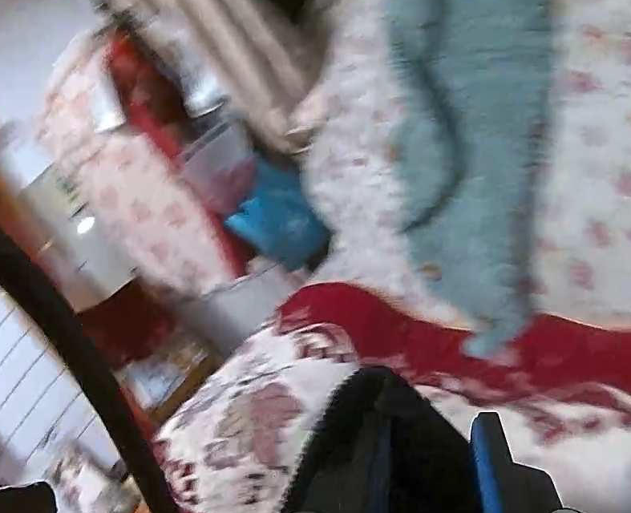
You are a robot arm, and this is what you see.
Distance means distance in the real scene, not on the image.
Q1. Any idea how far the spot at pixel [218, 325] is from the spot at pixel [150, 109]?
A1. About 0.82 metres.

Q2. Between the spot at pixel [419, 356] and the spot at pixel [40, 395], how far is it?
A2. Best guess: 1.88 metres.

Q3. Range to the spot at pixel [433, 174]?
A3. 0.60 metres or so.

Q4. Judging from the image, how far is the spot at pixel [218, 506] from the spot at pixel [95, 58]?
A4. They're about 1.45 metres apart.

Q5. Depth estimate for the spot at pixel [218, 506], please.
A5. It's 0.64 metres away.

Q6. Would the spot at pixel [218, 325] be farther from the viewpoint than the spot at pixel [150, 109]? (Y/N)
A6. Y

